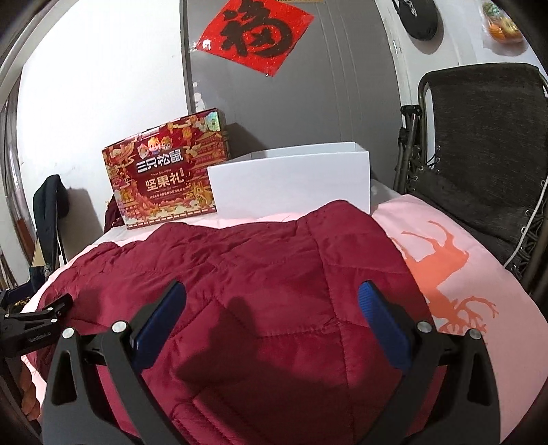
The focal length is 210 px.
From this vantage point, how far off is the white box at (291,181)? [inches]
About 16.6 inches.
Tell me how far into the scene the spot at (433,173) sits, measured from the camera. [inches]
About 18.8 inches.
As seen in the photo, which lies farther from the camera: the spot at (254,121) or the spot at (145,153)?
The spot at (254,121).
